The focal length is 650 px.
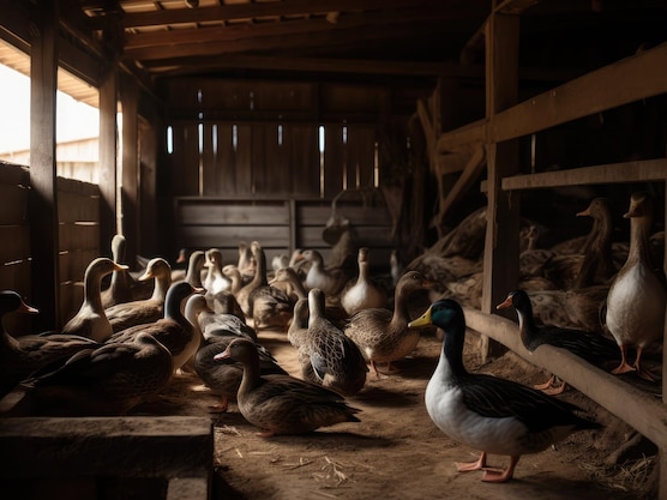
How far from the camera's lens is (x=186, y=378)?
6.72 metres

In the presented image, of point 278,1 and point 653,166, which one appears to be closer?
point 653,166

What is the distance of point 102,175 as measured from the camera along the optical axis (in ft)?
28.9

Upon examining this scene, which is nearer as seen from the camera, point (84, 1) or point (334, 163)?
point (84, 1)

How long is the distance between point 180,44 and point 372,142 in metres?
5.18

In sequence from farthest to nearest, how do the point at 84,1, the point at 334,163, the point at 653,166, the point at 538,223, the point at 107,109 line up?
the point at 334,163, the point at 538,223, the point at 107,109, the point at 84,1, the point at 653,166

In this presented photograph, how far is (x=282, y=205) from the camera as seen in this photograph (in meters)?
13.9

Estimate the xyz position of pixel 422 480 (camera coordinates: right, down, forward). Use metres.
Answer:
(0.56, 1.46, 4.10)

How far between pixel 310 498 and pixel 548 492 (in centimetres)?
144

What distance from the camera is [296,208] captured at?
13967mm

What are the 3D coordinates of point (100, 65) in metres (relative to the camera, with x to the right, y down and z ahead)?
(-3.03, -2.40, 8.47)

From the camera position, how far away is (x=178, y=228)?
44.7 ft

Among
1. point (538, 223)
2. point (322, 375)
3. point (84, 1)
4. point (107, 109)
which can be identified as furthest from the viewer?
point (538, 223)

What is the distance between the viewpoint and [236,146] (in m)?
13.7

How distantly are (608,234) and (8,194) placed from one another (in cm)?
583

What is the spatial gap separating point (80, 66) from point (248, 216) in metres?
6.43

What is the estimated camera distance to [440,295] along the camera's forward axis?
915cm

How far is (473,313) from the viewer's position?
7.11m

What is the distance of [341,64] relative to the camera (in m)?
11.4

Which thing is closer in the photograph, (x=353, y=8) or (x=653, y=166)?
(x=653, y=166)

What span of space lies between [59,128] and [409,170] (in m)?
8.18

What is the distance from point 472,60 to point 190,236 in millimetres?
6655

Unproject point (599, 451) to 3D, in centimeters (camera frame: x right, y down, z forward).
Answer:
(184, 139, 448)
